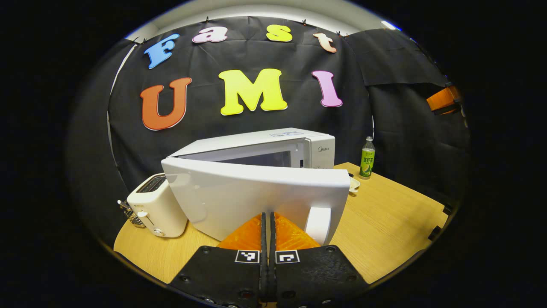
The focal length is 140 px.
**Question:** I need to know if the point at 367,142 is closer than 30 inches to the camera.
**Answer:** Yes.

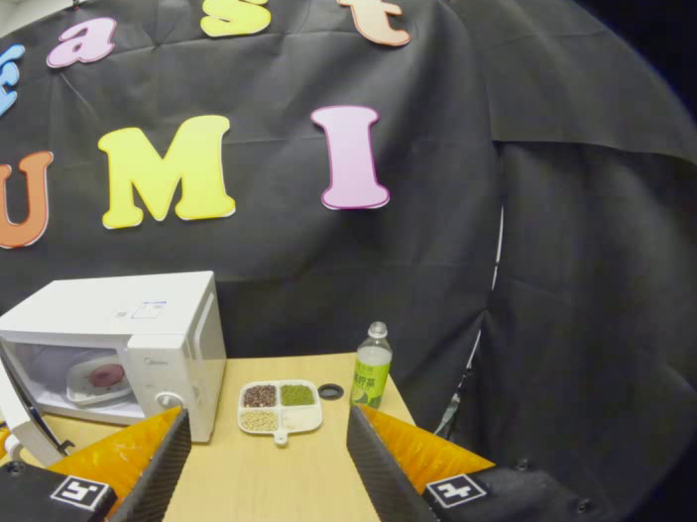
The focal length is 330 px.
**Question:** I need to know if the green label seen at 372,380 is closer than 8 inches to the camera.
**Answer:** No.

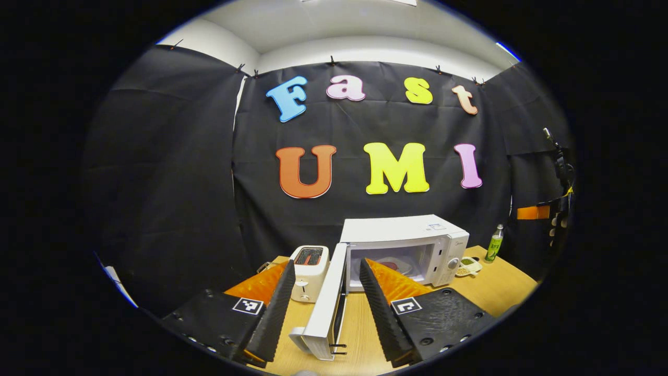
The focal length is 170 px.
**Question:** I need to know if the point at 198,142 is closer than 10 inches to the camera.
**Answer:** No.

